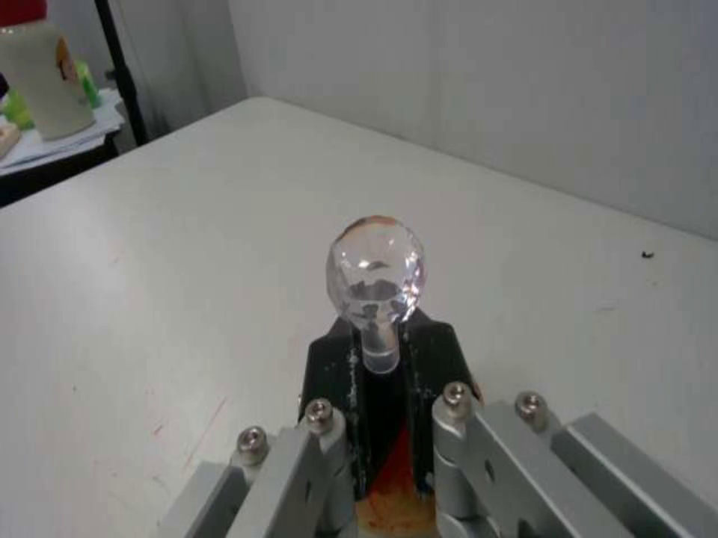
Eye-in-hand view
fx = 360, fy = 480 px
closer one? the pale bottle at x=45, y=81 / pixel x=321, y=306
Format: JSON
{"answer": "pixel x=321, y=306"}

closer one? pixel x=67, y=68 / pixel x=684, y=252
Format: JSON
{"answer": "pixel x=684, y=252"}

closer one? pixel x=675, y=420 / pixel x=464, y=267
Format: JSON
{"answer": "pixel x=675, y=420"}

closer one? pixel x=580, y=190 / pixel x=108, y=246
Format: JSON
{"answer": "pixel x=580, y=190"}

